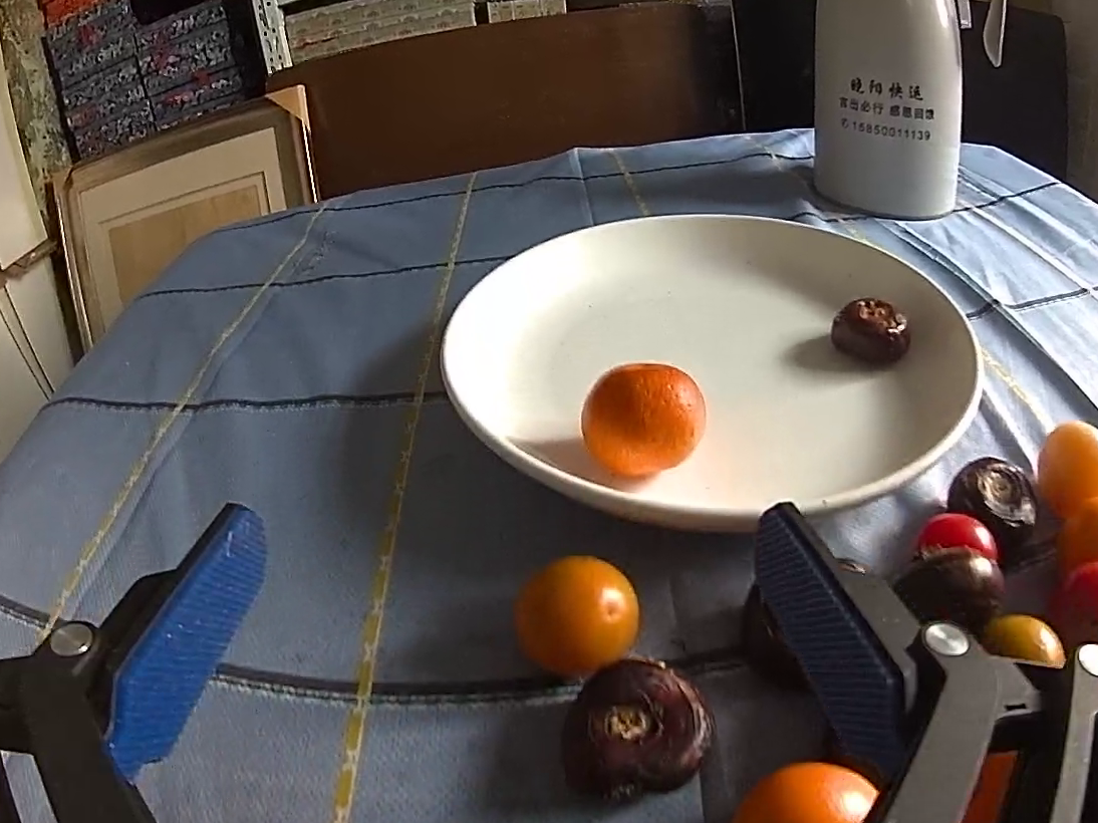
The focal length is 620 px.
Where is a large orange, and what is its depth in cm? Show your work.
Pixel: (642, 412)
Endpoints: (581, 420), (705, 420)
Size in the image = 705 − 581 = 124 px
Real size ≈ 4.5 cm
Distance from the camera = focal length × real size / size in the image = 620 × 4.5 / 124 = 22.5 cm
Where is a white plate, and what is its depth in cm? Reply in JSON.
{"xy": [731, 299], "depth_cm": 34.2}
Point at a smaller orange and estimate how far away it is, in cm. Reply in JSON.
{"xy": [575, 607], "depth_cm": 16.2}
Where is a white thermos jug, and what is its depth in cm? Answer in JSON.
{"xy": [887, 58], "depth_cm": 37.7}
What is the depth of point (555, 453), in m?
0.250
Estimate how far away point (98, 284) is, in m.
1.176
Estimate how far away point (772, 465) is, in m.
0.227
